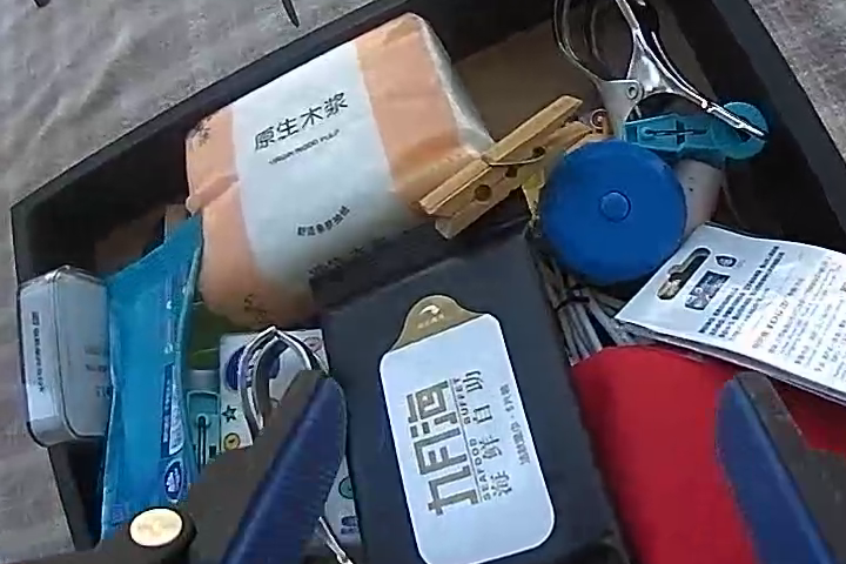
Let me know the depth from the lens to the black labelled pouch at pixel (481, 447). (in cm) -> 17.8cm
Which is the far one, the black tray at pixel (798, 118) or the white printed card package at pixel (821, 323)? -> the black tray
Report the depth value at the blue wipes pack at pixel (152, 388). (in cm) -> 21.3cm
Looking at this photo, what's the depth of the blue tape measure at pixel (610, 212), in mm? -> 225mm
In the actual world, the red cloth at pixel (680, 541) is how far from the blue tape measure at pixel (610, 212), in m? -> 0.104m
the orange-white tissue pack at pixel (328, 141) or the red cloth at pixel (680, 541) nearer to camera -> the red cloth
